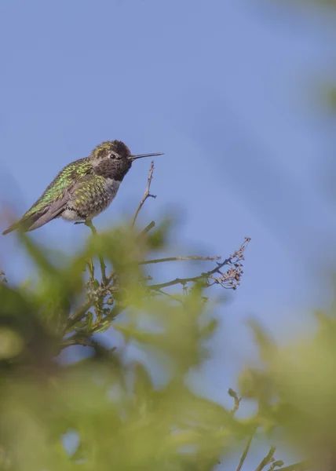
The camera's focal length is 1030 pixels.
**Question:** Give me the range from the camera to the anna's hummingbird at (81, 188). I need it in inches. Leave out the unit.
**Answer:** 21.7

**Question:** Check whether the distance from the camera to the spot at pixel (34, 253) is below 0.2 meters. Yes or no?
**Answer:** No.

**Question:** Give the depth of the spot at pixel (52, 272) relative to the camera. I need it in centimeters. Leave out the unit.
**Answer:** 25.1

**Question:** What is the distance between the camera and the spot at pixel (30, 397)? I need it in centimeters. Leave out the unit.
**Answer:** 24.8

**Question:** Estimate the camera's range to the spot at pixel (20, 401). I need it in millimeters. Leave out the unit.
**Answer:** 247

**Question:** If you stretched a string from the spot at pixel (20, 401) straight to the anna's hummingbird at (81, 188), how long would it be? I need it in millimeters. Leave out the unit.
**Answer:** 310

